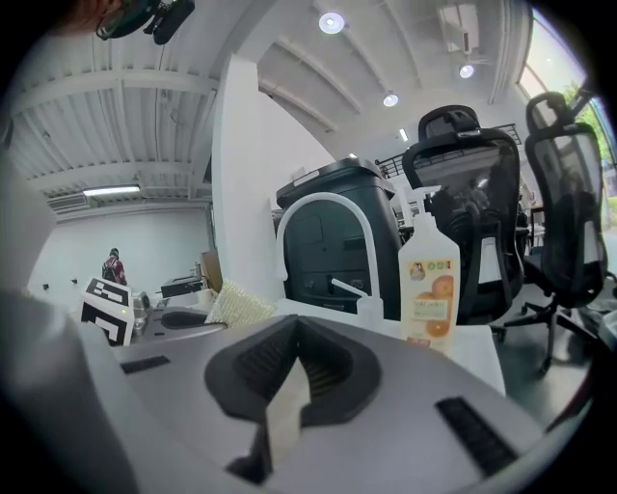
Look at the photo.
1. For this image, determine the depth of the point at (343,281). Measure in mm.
570 mm
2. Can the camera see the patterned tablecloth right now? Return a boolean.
false
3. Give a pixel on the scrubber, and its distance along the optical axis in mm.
(239,305), 196 mm
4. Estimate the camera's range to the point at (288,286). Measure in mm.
782 mm
